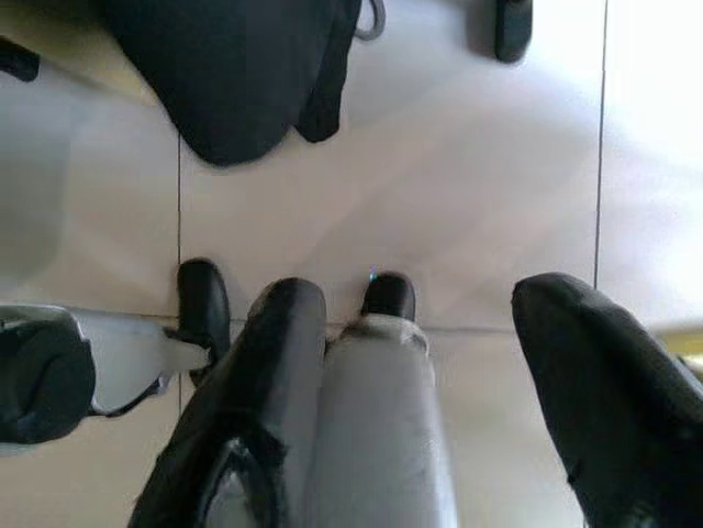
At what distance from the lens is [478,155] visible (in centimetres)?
58.4

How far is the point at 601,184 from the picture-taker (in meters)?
0.575

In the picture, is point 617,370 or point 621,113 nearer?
point 617,370

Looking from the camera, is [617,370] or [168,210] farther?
[168,210]

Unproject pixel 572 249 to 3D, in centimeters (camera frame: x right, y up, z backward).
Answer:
(29.0, 1.3, -58.3)

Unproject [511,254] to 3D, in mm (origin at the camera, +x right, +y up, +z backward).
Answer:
(212, 5, -591)

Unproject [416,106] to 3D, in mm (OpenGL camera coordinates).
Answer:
(85, 200, -584)

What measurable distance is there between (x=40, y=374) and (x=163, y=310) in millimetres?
374

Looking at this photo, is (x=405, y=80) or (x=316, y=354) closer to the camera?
(x=316, y=354)

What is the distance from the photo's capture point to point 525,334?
0.096 metres

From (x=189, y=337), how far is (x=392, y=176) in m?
0.339

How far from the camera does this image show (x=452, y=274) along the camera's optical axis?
23.75 inches

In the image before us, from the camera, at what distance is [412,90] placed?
58.2cm

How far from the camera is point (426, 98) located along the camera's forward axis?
58.2cm

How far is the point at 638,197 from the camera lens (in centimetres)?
57.4

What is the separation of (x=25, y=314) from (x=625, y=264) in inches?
25.45

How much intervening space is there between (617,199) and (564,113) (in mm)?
131

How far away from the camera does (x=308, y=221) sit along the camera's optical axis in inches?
24.29

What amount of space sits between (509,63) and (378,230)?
272 millimetres

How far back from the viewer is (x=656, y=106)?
564mm

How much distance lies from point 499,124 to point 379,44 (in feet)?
0.614
